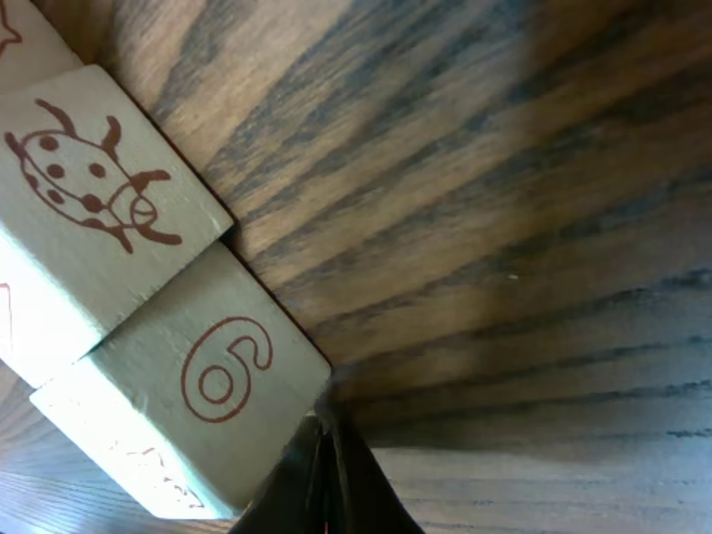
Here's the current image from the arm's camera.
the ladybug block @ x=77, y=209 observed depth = 6 cm
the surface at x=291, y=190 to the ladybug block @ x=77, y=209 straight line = 3 cm
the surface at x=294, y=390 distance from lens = 8 cm
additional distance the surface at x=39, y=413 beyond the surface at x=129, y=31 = 12 cm
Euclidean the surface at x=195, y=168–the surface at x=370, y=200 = 3 cm
